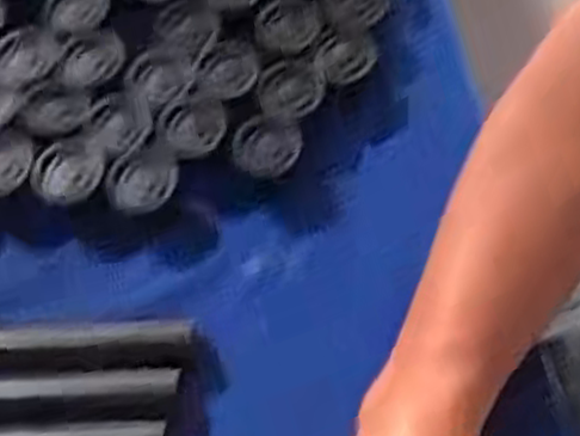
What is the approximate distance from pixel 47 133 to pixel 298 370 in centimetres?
18.2

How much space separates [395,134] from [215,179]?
110 millimetres

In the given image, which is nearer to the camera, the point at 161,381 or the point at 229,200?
the point at 161,381

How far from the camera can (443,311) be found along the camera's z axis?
1.290 feet

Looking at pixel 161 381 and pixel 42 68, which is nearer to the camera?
pixel 161 381

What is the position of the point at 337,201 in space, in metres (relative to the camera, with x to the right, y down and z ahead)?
(0.025, -0.009, 0.487)

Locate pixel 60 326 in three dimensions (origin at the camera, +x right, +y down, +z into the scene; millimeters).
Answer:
(-113, 53, 437)

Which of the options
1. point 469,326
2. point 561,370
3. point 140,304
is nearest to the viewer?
point 469,326

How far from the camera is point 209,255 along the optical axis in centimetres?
46.0

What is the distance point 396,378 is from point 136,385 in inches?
4.82

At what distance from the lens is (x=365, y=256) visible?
49.8cm

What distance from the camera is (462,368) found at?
37.3 centimetres

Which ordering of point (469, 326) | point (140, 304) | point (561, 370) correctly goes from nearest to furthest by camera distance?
point (469, 326) → point (140, 304) → point (561, 370)

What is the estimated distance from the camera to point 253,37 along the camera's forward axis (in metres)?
0.500

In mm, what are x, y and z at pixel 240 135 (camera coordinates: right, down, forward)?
(-26, -43, 473)

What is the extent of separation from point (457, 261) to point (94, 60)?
233 mm

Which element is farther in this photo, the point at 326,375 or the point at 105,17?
the point at 105,17

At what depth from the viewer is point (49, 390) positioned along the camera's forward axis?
41.6cm

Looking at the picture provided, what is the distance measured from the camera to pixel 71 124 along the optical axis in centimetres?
47.7

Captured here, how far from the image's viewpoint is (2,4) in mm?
511

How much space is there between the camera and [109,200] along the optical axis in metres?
0.463

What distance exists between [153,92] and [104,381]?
159mm

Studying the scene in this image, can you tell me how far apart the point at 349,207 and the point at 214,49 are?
0.371 ft
